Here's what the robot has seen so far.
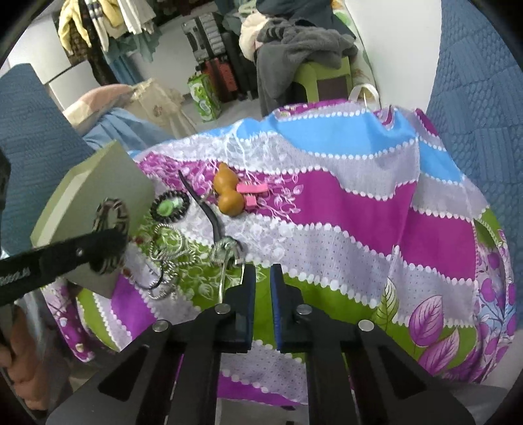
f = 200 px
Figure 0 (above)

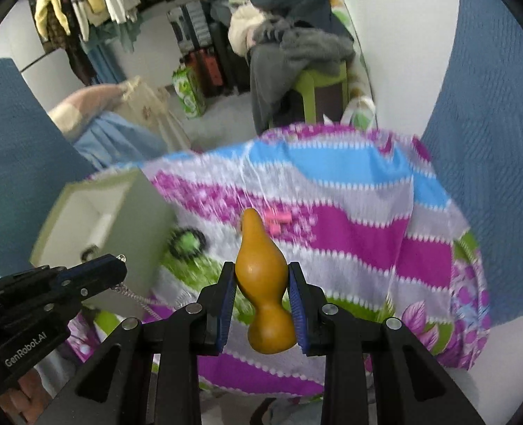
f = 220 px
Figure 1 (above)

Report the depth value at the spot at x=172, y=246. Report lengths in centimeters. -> 27.4cm
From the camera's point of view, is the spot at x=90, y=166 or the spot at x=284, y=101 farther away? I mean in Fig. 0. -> the spot at x=284, y=101
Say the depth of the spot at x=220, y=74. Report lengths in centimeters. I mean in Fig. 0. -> 126.2cm
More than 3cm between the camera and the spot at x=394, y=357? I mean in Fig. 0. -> yes
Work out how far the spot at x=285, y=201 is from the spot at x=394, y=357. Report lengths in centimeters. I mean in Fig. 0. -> 18.3cm
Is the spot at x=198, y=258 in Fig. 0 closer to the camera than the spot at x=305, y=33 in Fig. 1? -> yes
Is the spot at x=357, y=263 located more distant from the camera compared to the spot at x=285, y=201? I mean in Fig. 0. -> no
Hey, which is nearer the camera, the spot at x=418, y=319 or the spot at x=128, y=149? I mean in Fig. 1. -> the spot at x=418, y=319
